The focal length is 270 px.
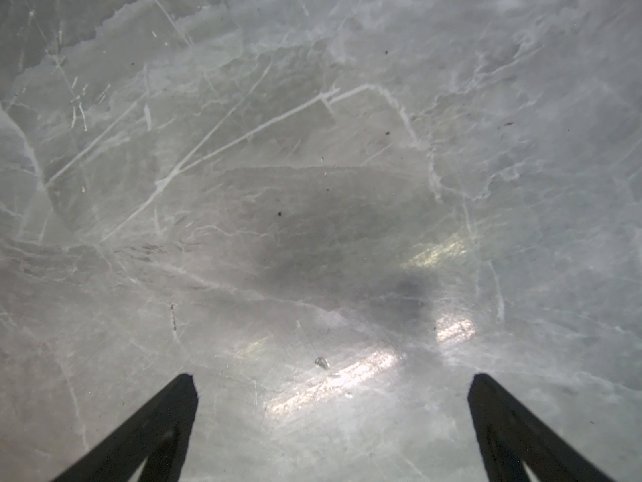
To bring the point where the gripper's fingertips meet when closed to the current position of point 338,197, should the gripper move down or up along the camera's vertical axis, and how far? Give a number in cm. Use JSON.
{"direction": "up", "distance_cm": 6.7}

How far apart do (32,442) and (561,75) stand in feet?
1.06

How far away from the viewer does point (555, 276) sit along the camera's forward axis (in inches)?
4.70

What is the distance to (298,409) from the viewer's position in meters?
0.14

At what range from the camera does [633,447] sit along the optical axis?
0.12 metres

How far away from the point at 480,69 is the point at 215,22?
0.12 metres

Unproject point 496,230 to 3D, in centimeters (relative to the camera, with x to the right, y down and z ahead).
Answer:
(8.1, -0.5, 12.0)

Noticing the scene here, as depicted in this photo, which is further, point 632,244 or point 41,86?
point 41,86

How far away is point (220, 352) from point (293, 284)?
0.171ft

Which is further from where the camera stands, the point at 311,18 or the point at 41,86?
the point at 41,86

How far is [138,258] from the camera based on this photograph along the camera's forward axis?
144 mm

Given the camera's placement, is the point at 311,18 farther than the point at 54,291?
No

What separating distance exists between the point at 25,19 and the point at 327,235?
179mm

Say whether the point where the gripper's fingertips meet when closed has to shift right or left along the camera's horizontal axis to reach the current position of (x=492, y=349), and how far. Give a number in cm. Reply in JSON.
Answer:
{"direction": "right", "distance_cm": 7.9}

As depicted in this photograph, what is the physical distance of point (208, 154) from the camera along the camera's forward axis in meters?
0.13

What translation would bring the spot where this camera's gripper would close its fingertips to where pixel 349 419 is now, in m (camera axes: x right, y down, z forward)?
(0.011, 0.037, 0.044)

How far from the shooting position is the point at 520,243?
12.0 cm

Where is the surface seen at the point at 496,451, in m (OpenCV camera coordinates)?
(0.053, 0.059, 0.081)

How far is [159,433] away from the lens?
0.259 feet

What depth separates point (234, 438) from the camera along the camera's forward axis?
0.490 feet

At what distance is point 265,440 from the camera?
14.7cm

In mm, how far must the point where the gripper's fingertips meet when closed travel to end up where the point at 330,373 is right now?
45

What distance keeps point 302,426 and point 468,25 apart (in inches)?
7.70

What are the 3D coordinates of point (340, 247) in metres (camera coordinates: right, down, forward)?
(0.009, 0.003, 0.131)

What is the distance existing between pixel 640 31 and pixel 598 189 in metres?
0.06
